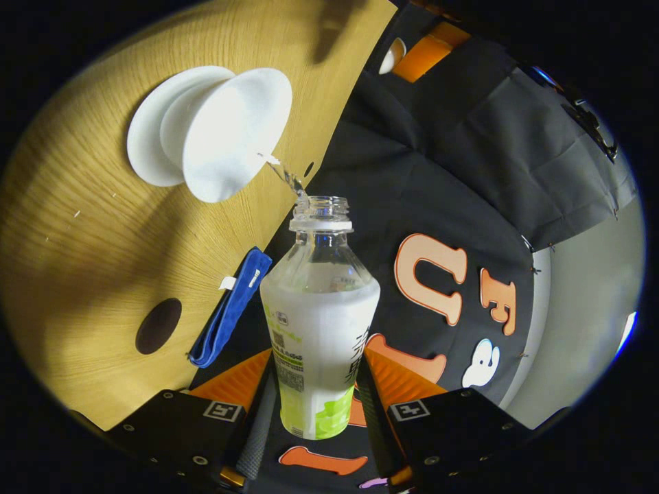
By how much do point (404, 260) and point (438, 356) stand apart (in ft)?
1.170

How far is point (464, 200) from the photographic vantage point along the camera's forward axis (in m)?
0.754

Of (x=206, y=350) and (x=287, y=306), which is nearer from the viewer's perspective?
(x=287, y=306)

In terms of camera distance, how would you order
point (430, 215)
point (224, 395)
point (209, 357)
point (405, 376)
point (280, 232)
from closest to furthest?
point (224, 395) < point (405, 376) < point (209, 357) < point (280, 232) < point (430, 215)

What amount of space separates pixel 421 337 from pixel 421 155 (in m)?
0.745

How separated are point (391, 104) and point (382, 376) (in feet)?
2.808

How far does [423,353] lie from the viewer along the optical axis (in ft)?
1.696

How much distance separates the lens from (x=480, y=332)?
23.47 inches

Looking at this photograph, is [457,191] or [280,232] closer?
[280,232]

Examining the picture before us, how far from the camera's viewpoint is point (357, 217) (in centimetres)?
64.8

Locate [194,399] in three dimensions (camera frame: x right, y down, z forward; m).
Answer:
(-0.054, 0.072, 0.056)

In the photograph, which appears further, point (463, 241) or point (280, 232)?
point (463, 241)

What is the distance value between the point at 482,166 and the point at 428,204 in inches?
13.68

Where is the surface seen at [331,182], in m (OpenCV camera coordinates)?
(0.008, -0.236, 0.682)

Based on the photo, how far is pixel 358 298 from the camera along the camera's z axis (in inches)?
3.43

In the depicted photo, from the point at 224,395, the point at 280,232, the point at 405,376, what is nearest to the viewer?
the point at 224,395

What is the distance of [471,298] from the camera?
24.92 inches

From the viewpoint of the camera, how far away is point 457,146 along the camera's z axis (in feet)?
2.170

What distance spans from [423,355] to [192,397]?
629 millimetres

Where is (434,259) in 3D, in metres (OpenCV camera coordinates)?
(0.336, 0.044, 0.646)

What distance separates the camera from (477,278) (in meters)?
0.673

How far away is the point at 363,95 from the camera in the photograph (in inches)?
23.64

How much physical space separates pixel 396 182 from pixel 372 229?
0.238 m
